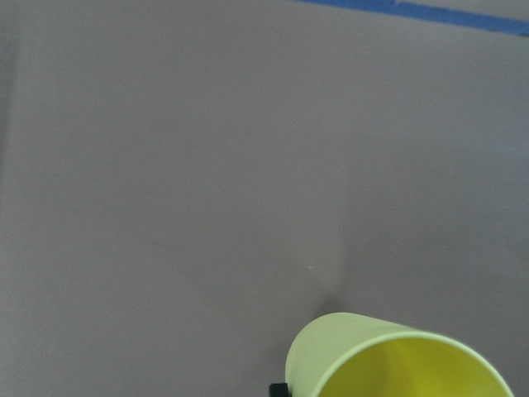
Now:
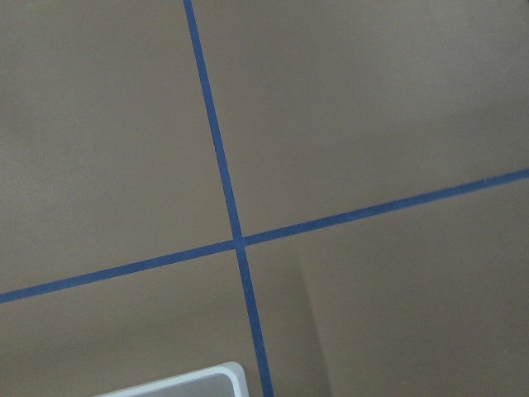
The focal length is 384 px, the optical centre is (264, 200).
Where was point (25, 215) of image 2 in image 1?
out of view
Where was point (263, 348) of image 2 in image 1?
out of view
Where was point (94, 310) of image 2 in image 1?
out of view
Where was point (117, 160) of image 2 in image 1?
out of view
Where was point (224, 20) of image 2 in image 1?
out of view
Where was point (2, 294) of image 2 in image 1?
out of view
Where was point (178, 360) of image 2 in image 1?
out of view
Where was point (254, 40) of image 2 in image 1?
out of view
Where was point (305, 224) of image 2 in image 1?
out of view
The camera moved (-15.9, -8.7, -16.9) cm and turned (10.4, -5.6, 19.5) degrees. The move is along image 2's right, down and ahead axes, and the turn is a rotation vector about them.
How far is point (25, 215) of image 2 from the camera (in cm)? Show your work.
Match in image 1: out of view, so can't triangulate
Estimated depth: about 42.4 cm
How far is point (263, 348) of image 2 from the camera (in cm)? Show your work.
Match in image 1: out of view, so can't triangulate
Estimated depth: about 37.7 cm
